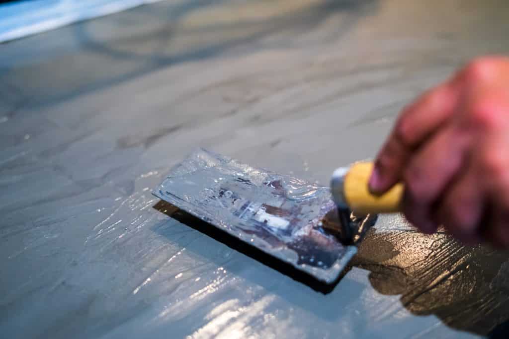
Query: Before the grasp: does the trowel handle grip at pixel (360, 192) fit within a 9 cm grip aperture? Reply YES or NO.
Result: YES.
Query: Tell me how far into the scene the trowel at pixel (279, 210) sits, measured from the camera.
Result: Its depth is about 49.0 cm.
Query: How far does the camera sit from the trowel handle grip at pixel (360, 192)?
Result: Roughly 39.7 cm.
